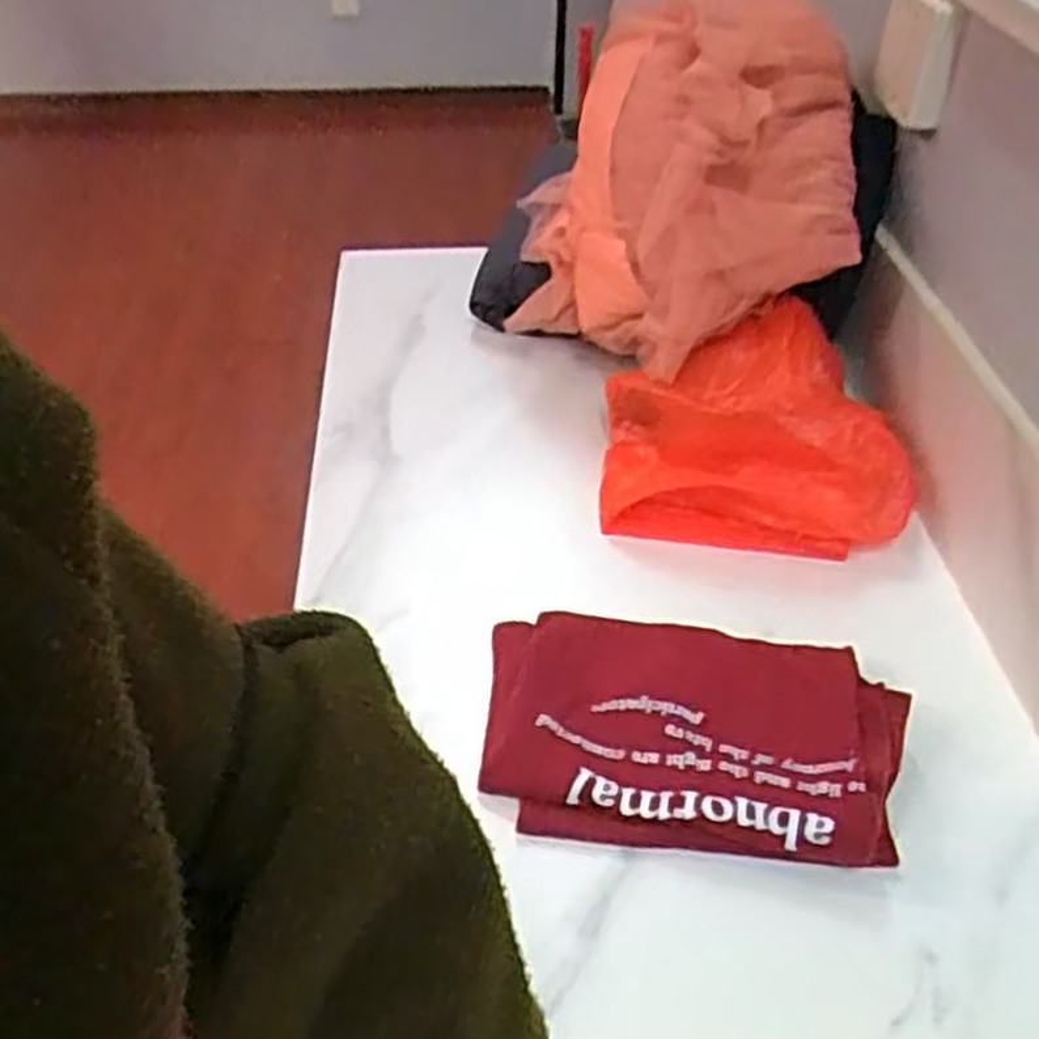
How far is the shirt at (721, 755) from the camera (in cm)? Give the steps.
Edges: (487, 720), (901, 761)
Physical size ≈ 26.0 cm
Size in pixels = √((901 − 487)² + (761 − 720)²) = 416 px
Focal length ≈ 1020 px
Depth = focal length × physical size / size in pixels = 1020 × 26.0 / 416 = 63.8 cm
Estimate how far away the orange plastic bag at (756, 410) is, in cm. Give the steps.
Edges: (599, 483), (915, 483)
Physical size ≈ 24.4 cm
Size in pixels = 915 − 599 = 316 px
Depth = focal length × physical size / size in pixels = 1020 × 24.4 / 316 = 78.8 cm
